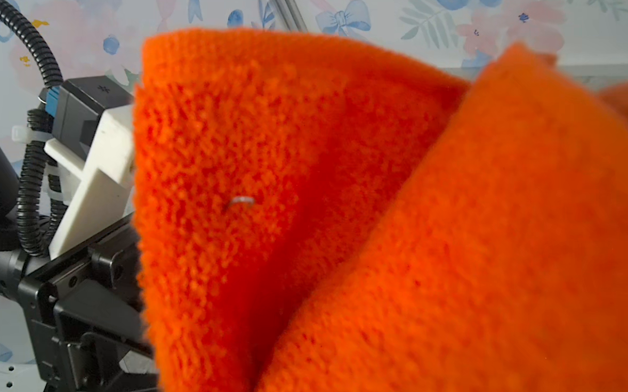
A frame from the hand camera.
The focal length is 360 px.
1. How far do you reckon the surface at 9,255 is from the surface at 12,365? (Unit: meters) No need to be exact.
My estimate is 0.29 meters.
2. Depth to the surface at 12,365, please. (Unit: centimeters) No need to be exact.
That's 36 centimeters.
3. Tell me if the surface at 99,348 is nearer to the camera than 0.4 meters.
Yes.
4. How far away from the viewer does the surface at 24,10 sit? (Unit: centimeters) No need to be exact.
It's 52 centimeters away.
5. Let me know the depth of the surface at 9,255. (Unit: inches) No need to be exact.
The depth is 7 inches.
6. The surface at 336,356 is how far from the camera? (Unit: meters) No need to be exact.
About 0.06 meters.
